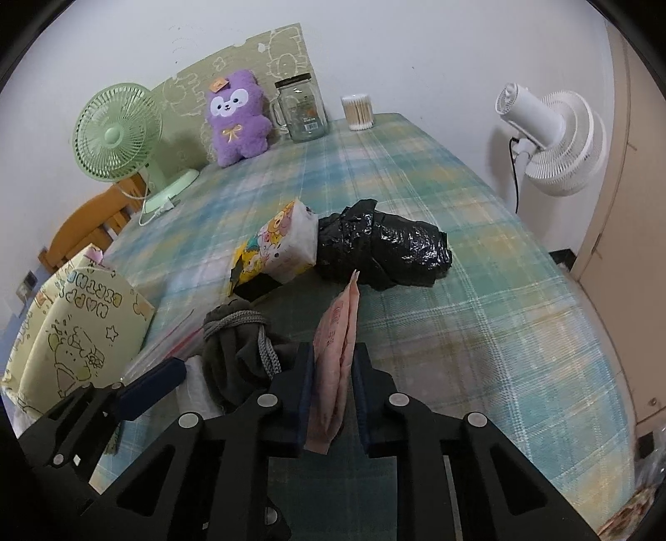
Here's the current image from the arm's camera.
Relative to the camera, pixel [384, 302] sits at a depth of 161mm.
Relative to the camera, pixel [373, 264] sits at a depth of 157mm.
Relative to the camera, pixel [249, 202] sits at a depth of 312mm.
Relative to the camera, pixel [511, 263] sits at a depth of 152mm.
